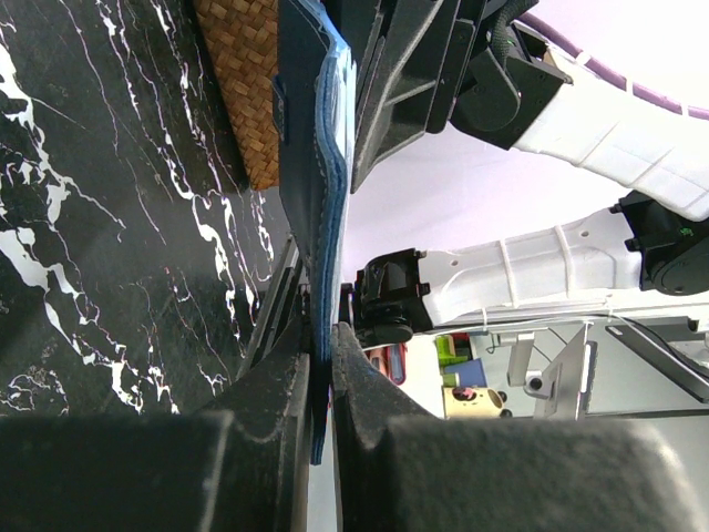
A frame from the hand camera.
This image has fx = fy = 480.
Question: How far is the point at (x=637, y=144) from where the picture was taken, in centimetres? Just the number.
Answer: 34.0

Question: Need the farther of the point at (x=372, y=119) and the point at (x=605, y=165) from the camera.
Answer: point at (x=605, y=165)

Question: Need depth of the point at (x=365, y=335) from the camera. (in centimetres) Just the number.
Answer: 50.0

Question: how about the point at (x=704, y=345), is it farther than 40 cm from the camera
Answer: Yes.

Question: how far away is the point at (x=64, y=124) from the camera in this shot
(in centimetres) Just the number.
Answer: 20.1

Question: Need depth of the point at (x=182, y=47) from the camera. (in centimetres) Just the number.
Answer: 32.4

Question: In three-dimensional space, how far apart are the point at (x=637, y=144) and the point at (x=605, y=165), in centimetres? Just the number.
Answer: 2.3

